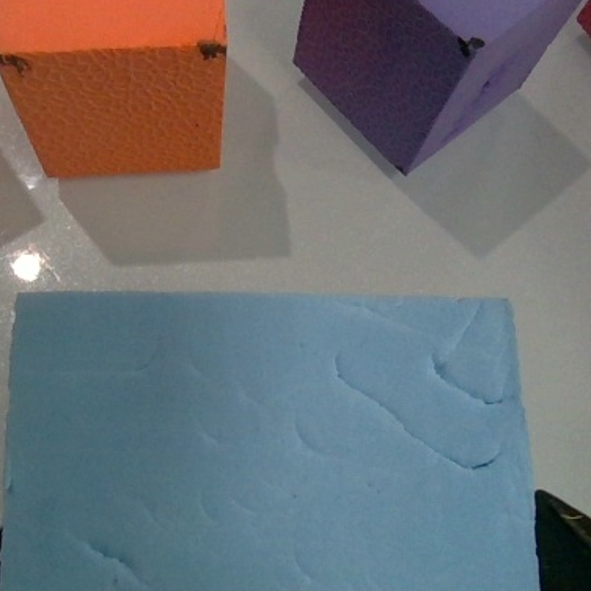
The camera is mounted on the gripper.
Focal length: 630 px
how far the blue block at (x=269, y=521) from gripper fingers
That's about 0.032 m.

